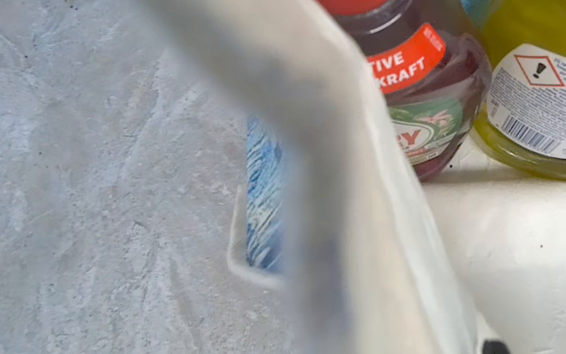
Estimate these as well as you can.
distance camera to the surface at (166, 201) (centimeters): 31.1
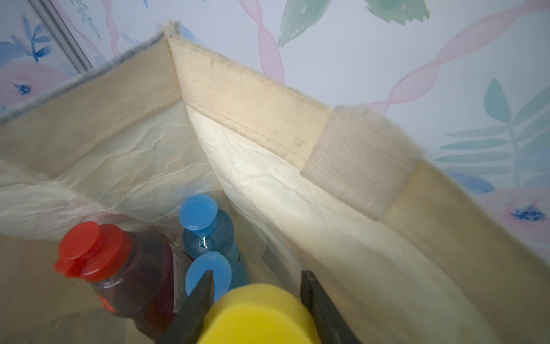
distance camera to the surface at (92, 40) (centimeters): 47.0
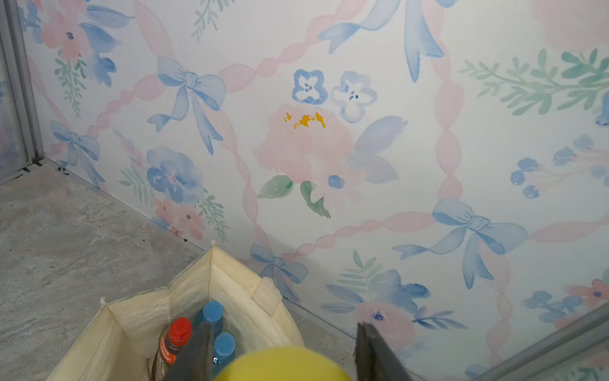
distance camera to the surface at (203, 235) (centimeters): 72.0
